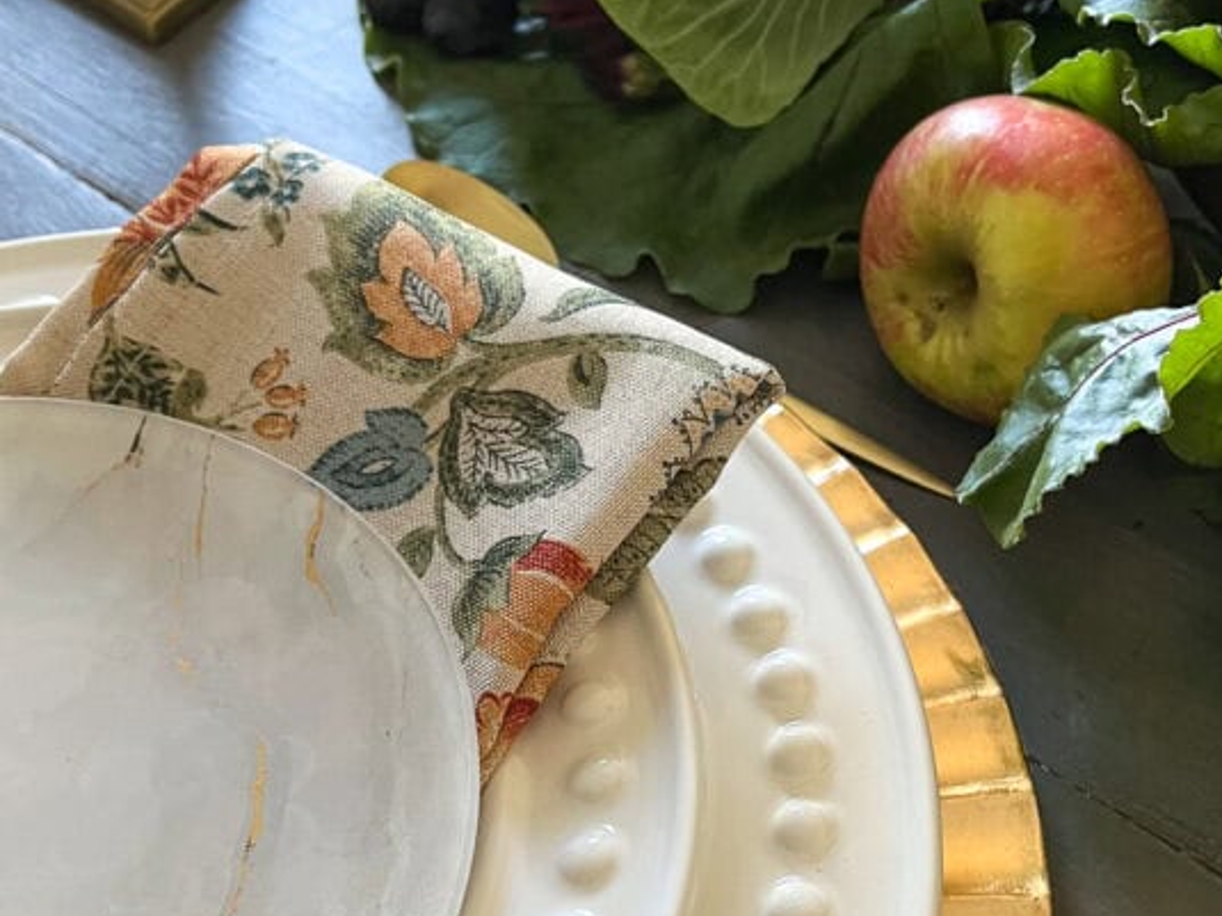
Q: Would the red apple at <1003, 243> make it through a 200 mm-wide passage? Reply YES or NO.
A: YES
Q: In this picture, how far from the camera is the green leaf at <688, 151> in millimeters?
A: 789 mm
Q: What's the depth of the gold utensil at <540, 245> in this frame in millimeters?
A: 768 mm
